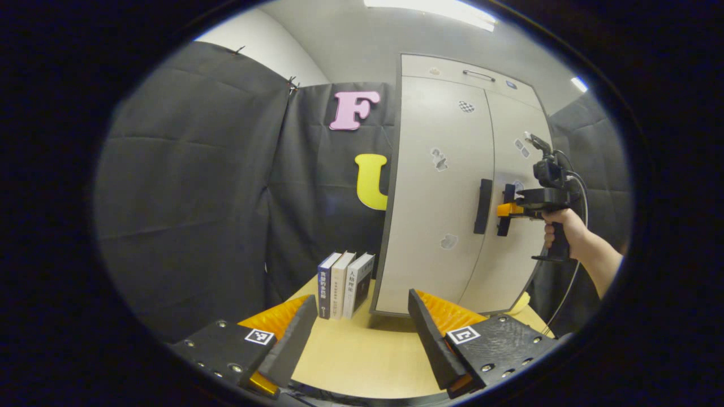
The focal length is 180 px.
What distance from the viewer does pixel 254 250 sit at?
894 mm

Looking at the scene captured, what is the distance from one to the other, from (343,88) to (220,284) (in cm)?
154.7

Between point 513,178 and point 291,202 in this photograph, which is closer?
point 513,178

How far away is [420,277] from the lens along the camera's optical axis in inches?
18.72

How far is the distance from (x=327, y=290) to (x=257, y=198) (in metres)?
0.715

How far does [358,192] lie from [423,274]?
0.627 metres

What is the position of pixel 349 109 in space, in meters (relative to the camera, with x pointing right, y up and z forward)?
(-0.072, 0.680, 0.985)

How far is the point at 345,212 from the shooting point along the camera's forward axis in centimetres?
100.7

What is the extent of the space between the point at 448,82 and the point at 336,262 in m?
0.785

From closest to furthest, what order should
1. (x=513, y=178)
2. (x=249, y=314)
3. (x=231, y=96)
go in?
1. (x=513, y=178)
2. (x=231, y=96)
3. (x=249, y=314)

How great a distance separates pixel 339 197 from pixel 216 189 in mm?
672

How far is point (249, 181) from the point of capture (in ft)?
2.838

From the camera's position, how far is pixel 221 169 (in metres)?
0.684

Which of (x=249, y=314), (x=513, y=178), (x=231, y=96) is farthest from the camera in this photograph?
(x=249, y=314)

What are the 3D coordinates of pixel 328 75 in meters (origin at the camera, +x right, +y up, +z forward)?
(-0.444, 2.021, 1.828)

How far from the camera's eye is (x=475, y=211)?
421 mm

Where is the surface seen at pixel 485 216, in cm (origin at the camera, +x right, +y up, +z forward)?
(32.0, -3.3, 38.6)

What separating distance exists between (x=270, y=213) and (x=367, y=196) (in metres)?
0.625

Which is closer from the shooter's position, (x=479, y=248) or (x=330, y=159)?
(x=479, y=248)

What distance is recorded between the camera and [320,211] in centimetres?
102.7

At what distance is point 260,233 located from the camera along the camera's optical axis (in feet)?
3.100

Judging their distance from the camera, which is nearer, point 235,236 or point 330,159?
point 235,236

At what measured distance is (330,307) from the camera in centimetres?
59.0
